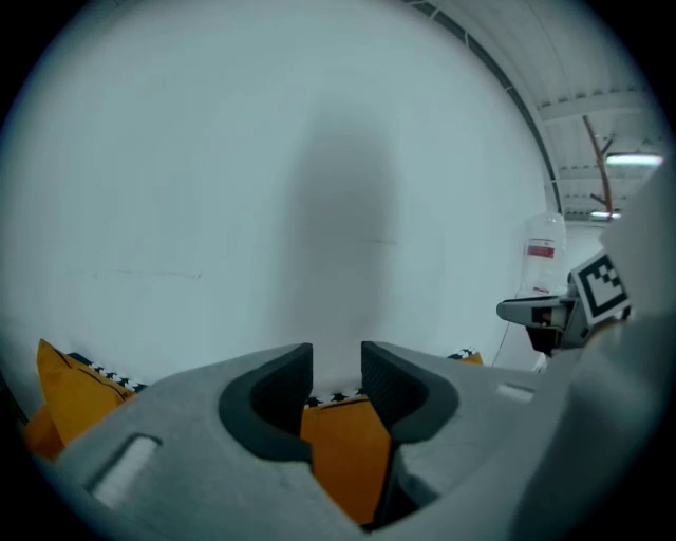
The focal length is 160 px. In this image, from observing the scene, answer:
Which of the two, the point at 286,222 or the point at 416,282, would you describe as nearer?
the point at 286,222

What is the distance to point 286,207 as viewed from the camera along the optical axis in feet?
0.83

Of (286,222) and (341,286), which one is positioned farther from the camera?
(341,286)

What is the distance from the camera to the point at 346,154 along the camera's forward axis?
0.27m

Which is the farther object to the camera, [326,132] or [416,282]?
[416,282]

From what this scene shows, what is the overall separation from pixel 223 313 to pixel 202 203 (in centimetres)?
19.5

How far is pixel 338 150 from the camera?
0.861 feet

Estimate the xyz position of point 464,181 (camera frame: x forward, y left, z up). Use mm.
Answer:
(376, -379, 267)

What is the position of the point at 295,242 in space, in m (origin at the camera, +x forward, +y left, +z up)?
(0.267, 0.075, 0.046)

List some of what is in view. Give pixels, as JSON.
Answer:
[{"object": "cushion", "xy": [343, 454]}]

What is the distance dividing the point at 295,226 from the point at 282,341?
0.713 feet

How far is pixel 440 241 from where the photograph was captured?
0.37 m

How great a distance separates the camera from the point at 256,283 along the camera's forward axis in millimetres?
257

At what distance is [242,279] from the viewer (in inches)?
9.82

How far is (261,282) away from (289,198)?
153mm

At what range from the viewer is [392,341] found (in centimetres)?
36.5

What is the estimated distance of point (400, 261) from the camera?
0.34 m

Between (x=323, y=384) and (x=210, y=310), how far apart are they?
28.8 cm
